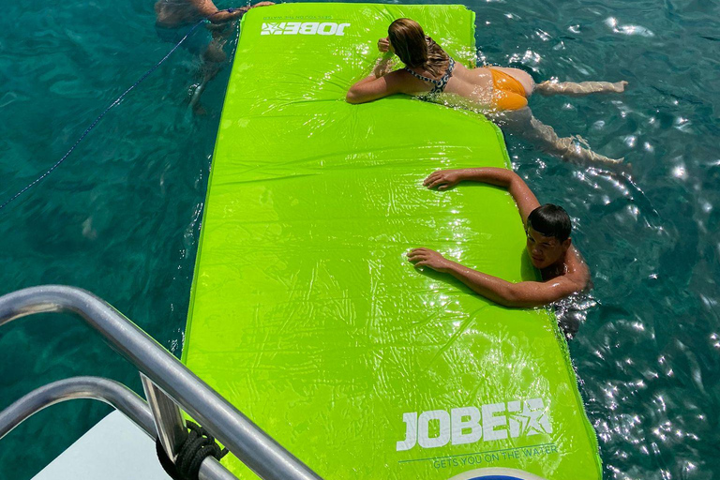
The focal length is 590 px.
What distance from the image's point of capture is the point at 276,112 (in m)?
3.92

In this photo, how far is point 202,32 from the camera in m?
5.29

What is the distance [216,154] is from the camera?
3721mm

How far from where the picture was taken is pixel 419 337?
9.39ft

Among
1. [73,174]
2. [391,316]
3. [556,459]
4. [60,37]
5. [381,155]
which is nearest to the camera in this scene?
[556,459]

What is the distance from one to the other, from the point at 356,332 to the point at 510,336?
74cm

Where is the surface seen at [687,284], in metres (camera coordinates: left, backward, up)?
(-1.93, -3.48, -0.26)

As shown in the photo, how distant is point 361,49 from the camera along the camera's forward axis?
4348 mm

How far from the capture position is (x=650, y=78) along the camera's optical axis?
15.4ft

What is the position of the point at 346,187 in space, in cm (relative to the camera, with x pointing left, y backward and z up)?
(8, -350, 31)

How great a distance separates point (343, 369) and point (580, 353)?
1.33 m

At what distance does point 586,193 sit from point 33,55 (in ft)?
15.9

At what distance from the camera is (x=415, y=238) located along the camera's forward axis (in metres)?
3.25

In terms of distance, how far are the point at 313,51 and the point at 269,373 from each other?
2.56 metres

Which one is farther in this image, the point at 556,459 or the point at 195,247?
the point at 195,247

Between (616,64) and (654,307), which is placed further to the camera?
(616,64)

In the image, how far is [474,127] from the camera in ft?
12.8

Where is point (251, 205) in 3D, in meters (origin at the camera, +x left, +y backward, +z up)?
(0.63, -3.43, 0.20)

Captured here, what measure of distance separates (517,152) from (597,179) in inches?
22.2

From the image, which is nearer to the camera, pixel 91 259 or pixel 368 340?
pixel 368 340

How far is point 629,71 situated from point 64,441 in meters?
4.73

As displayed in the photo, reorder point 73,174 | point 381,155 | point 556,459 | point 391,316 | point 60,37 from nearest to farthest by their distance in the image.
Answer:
1. point 556,459
2. point 391,316
3. point 381,155
4. point 73,174
5. point 60,37

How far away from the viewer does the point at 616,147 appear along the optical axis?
13.8ft
